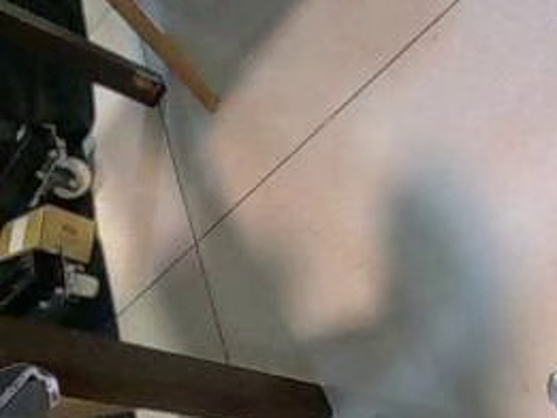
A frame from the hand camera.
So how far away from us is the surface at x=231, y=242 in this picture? Roughly 1159 millimeters from the viewpoint.
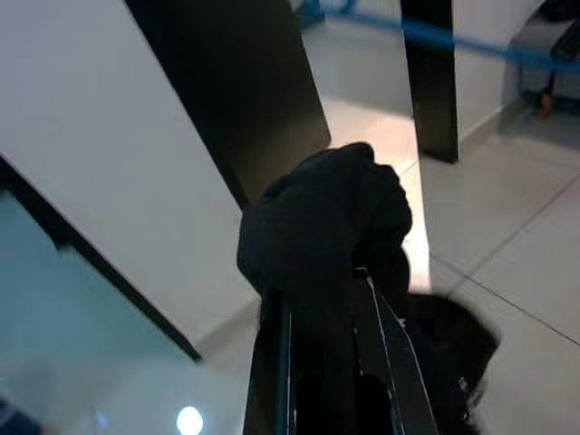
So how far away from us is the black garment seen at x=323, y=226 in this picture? Roughly 84 millimeters from the viewpoint.
